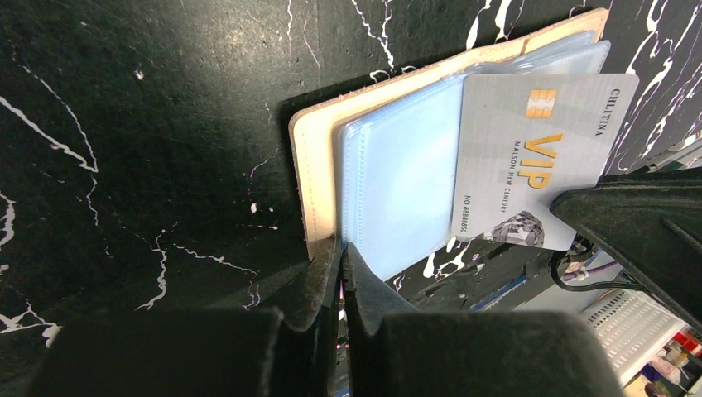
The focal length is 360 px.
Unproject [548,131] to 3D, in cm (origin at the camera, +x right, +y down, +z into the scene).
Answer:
(7.6, -2.6, 13.2)

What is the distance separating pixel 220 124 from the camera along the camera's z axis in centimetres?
9.8

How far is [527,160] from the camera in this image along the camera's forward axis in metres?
0.142

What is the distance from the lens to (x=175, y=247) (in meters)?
0.113

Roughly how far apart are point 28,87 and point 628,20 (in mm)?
245

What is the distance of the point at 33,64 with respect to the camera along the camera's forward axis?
0.232 feet

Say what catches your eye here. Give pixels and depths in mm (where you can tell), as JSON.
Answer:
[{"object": "clear plastic sleeves", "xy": [397, 182]}, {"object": "thin whitish-grey plastic VIP card", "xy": [538, 157], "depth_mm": 140}]

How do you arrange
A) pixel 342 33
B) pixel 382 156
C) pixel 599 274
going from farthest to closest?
pixel 599 274 > pixel 382 156 > pixel 342 33

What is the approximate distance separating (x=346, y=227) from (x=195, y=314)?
102 mm

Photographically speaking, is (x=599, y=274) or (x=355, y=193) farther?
(x=599, y=274)

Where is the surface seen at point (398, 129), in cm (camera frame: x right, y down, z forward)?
(1.8, -2.5, 12.1)

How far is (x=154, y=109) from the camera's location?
0.087 metres

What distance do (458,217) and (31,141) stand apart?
0.156 meters

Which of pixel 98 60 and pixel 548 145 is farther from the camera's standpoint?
pixel 548 145

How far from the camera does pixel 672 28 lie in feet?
0.693

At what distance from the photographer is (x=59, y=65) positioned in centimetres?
7.3

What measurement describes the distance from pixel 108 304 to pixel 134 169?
0.049 meters

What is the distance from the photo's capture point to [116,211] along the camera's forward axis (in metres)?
0.096
